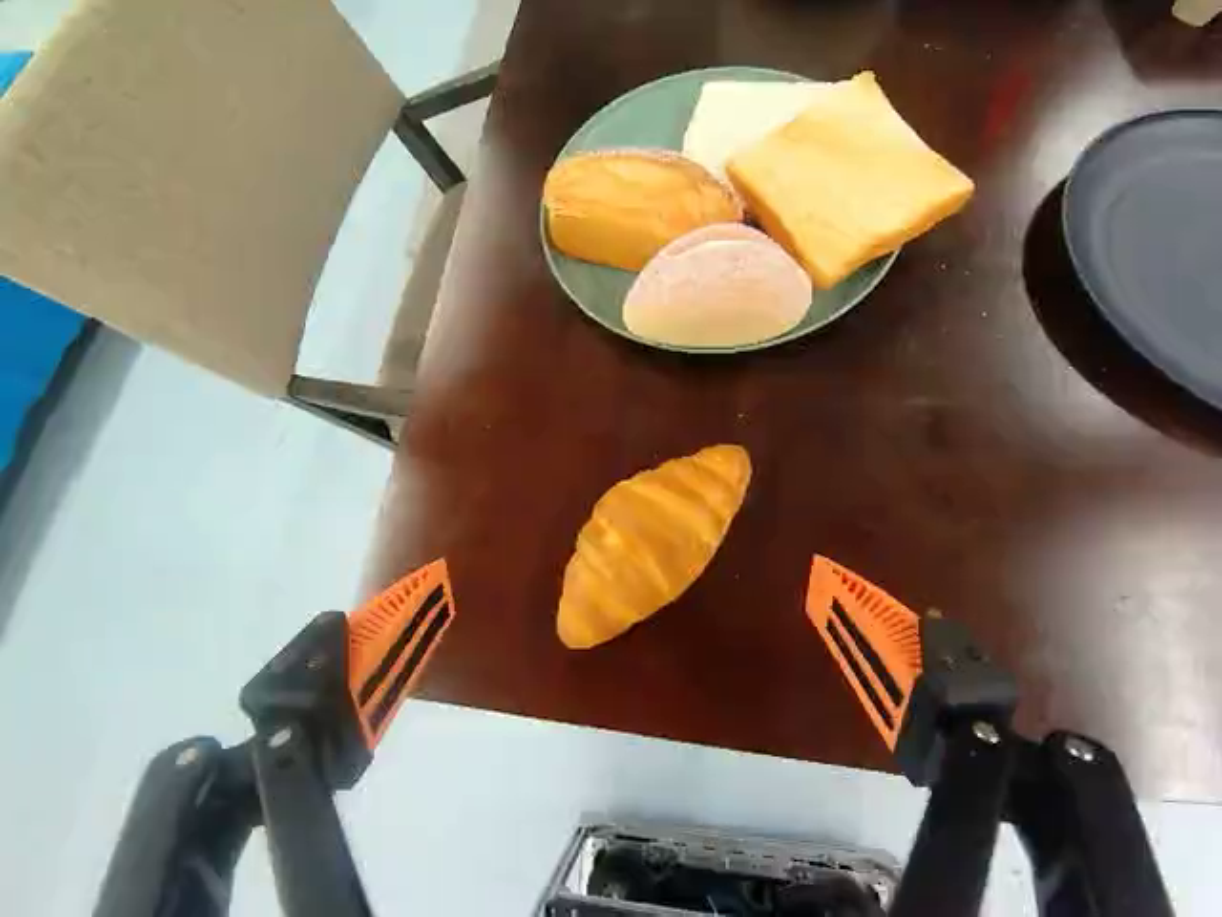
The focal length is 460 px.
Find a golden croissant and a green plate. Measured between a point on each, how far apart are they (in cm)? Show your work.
Golden croissant: at (652, 535), depth ≈ 23.2 cm
Green plate: at (652, 115), depth ≈ 35.7 cm
Offset across the image ≈ 31.7 cm
Depth offset = 35.7 - 23.2 = 12.5 cm
Distance = sqrt(offset across the image^2 + depth offset^2) = sqrt(31.7^2 + 12.5^2) = 34.1 cm
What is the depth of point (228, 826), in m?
0.099
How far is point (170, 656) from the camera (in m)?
1.084
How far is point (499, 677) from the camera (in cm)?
26.3
